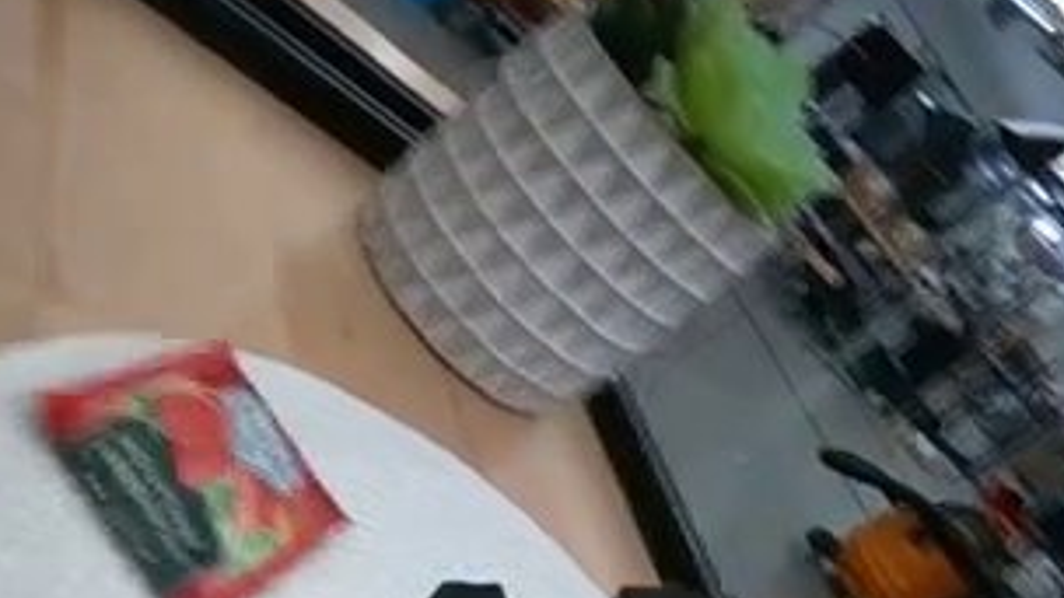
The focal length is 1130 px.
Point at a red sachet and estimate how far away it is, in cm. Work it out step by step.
Pixel: (187, 466)
Edges: (121, 371), (266, 582)
Size in the image = √((266 − 121)² + (582 − 371)²) = 256 px
True size ≈ 6.4 cm
Depth = focal length × true size / size in the image = 1130 × 6.4 / 256 = 28.2 cm
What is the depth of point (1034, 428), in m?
4.61
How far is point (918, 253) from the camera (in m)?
4.73
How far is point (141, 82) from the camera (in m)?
0.41
